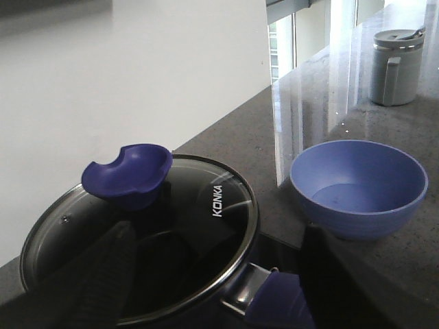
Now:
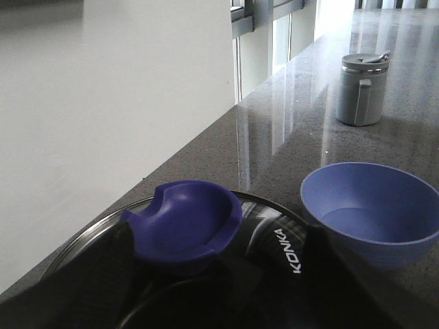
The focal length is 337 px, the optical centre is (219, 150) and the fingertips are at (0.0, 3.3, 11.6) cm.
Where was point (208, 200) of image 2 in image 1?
[151, 159]
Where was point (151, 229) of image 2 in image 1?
[108, 176]
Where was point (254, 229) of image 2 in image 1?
[204, 185]
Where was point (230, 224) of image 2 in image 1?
[158, 174]
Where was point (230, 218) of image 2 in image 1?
[159, 170]
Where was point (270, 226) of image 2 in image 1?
[217, 183]
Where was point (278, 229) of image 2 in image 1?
[218, 185]
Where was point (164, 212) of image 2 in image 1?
[121, 165]
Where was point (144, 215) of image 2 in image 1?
[106, 166]
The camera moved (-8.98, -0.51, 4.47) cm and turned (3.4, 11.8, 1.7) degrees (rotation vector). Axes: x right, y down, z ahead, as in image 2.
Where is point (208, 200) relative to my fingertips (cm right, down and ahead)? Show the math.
Same point in image 1: (151, 159)
Lens distortion: small
Corrected for the turn = (151, 159) rotated by (-3.4, -11.8, -1.7) degrees = (75, 184)
Parallax in x = 75 − 208 = -133 px
Pixels from centre = 75 − 219 = -144 px
Depth = (focal length × move right − pixels from centre × move ahead) ÷ parallax = (337 × (-8.98) − (-144) × 4.47) ÷ (-133) = (-3026.26 − (-643.68)) ÷ (-133) = -2382.58 ÷ (-133) = 17.9 cm
Right of the camera = (x − centre x) × depth ÷ focal length = (208 − 219) × 17.9 ÷ 337 = -0.6 cm
Down from the camera = (y − centre y) × depth ÷ focal length = (200 − 150) × 17.9 ÷ 337 = 2.7 cm
From the fingertips = (right, down, depth) − fingertips = (-0.6, 2.7, 17.9) − (0.0, 3.3, 11.6) = (-0.6, -0.6, 6.3) cm
Is that point where the fingertips would close? no
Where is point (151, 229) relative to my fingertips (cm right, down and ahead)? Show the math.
Same point in image 1: (108, 176)
Lens distortion: small
Corrected for the turn = (108, 176) rotated by (-3.4, -11.8, -1.7) degrees = (24, 205)
Parallax in x = 24 − 151 = -127 px
Pixels from centre = 24 − 219 = -195 px
Depth = (focal length × move right − pixels from centre × move ahead) ÷ parallax = (337 × (-8.98) − (-195) × 4.47) ÷ (-127) = (-3026.26 − (-871.65)) ÷ (-127) = -2154.61 ÷ (-127) = 17.0 cm
Right of the camera = (x − centre x) × depth ÷ focal length = (151 − 219) × 17.0 ÷ 337 = -3.4 cm
Down from the camera = (y − centre y) × depth ÷ focal length = (229 − 150) × 17.0 ÷ 337 = 4.0 cm
From the fingertips = (right, down, depth) − fingertips = (-3.4, 4.0, 17.0) − (0.0, 3.3, 11.6) = (-3.4, 0.7, 5.4) cm
Is that point where the fingertips would close? no
